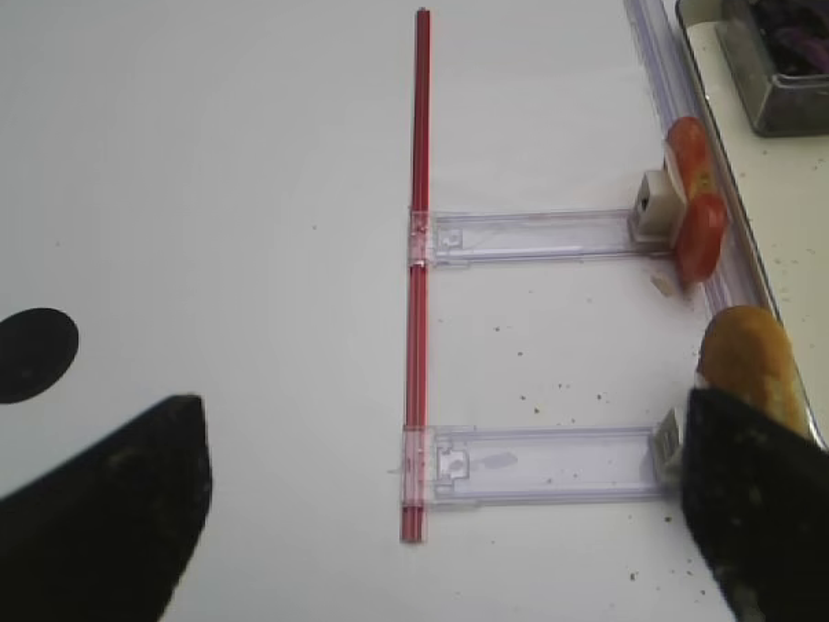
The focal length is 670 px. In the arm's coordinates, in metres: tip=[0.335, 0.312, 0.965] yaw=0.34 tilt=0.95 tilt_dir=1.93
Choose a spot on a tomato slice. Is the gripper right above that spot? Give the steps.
Tomato slice: pixel (698, 242)
Where the gripper would land: (453, 611)
Gap right in the picture ≈ 0.127 m
Gap up in the picture ≈ 0.162 m
Picture right, in the arm's axes = (cos(yaw), sin(yaw)) = (cos(0.34), sin(0.34)) = (0.943, 0.333)
Picture up, in the arm's axes = (-sin(yaw), cos(yaw)) = (-0.333, 0.943)
Move = gap right * picture right + gap up * picture up = 0.127 * (0.943, 0.333) + 0.162 * (-0.333, 0.943) = (0.066, 0.195) m
Goal = tip + move = (0.335, 0.312) + (0.066, 0.195) = (0.401, 0.507) m
Distance to move = sqrt(0.066^2 + 0.195^2) = 0.206 m
Lined up (within 0.02 m)? 0.206 >= 0.02, so no
